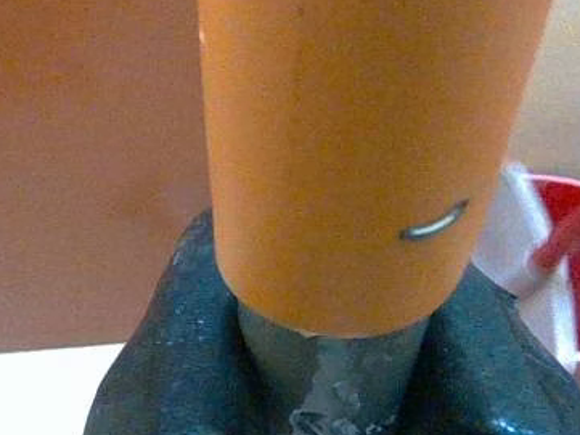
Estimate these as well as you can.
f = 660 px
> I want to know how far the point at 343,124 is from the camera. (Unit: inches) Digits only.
2.2
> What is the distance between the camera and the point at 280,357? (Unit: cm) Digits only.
6.7
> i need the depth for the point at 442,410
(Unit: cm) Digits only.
6.6
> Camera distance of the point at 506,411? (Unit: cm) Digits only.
6.1
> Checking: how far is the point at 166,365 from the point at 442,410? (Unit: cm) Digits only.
2.7
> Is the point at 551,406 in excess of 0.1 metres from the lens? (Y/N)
N.
